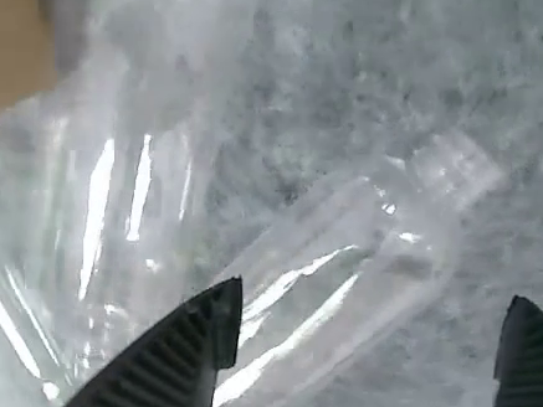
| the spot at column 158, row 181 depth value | 16.8 centimetres |
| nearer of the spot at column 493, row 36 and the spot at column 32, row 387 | the spot at column 493, row 36 |
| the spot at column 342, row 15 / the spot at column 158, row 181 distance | 7.1 centimetres |
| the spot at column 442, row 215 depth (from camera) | 16.6 centimetres |
